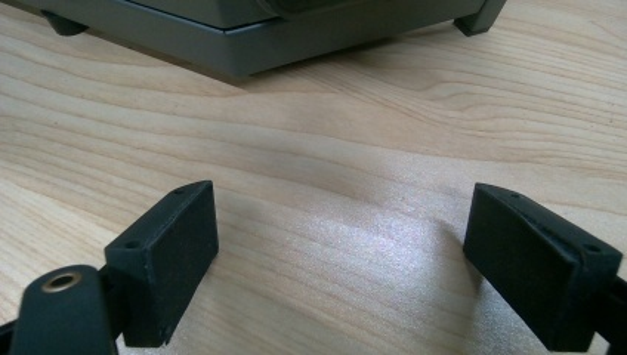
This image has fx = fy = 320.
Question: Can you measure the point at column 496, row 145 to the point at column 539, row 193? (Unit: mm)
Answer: 17

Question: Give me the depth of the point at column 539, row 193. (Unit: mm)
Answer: 86

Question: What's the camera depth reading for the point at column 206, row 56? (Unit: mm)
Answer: 91

